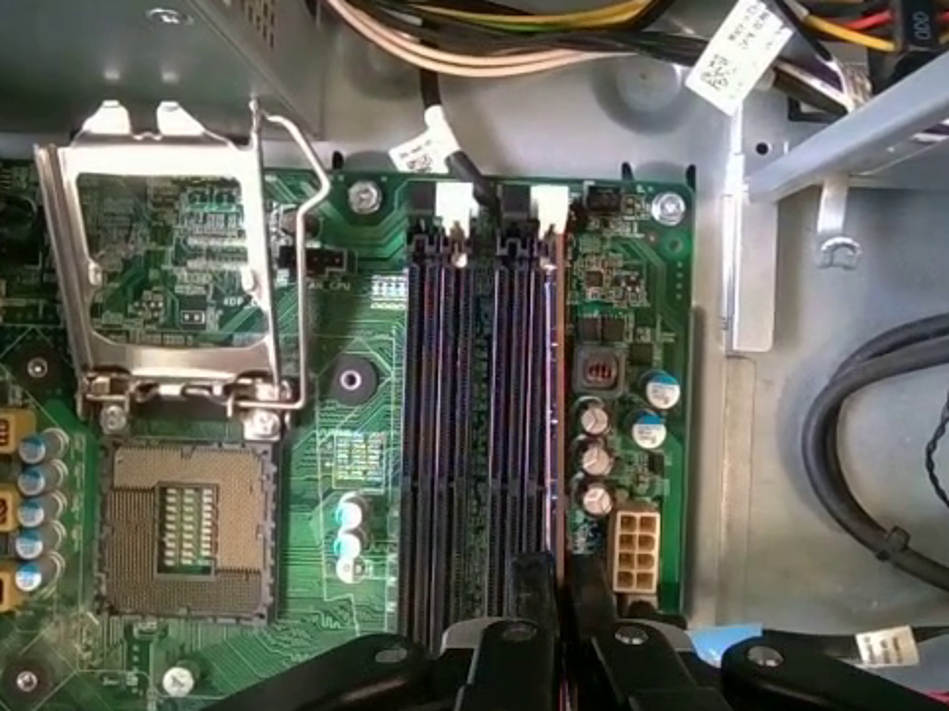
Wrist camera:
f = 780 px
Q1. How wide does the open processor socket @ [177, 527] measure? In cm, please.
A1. 4.0 cm

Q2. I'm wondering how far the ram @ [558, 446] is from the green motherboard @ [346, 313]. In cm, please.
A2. 5.9 cm

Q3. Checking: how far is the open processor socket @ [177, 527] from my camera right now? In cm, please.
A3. 18.4 cm

